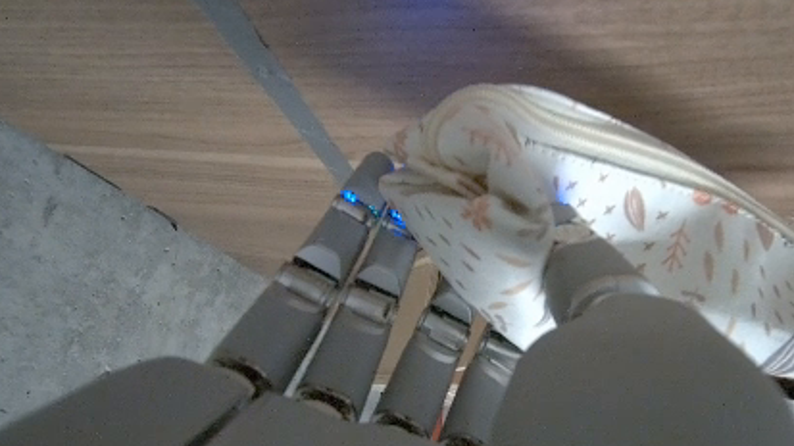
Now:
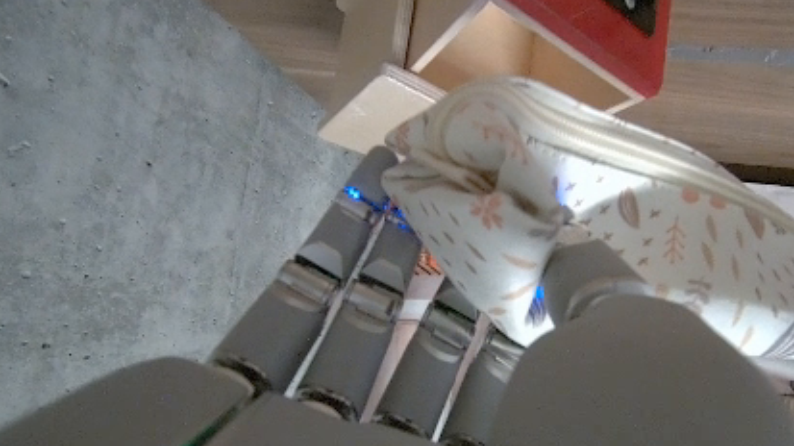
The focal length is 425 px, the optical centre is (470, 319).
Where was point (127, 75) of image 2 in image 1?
[191, 340]
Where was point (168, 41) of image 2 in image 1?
[223, 305]
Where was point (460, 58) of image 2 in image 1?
hidden
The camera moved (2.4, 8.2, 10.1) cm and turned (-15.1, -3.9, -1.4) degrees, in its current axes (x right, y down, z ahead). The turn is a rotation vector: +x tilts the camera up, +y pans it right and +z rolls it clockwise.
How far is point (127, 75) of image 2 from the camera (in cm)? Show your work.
In image 1: (191, 340)
Lens distortion: small, but non-square pixels can throw off triangulation
Depth: about 36.0 cm
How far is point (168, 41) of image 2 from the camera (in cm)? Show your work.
In image 1: (223, 305)
Lens distortion: small, but non-square pixels can throw off triangulation
Depth: about 38.7 cm
